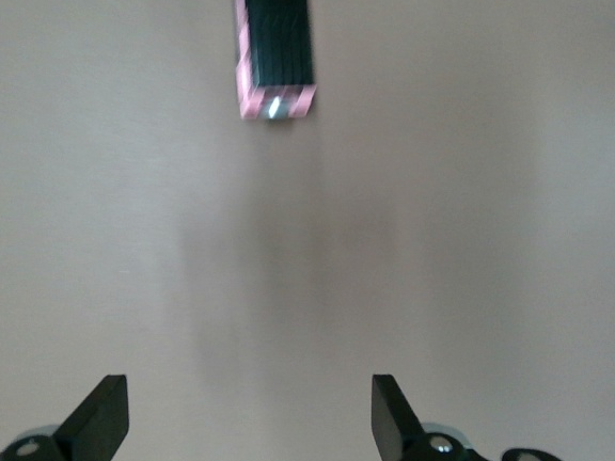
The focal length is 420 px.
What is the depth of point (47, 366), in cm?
30.5
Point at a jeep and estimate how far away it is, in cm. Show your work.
Location: (277, 57)
Opposite edges: (238, 42), (312, 41)
Size in the image = sqrt((312 - 238)**2 + (42 - 41)**2) = 74 px
Real size ~ 5.2 cm
Distance = focal length * real size / size in the image = 420 * 5.2 / 74 = 29.5 cm
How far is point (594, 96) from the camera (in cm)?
34.5
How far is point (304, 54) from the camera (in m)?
0.280
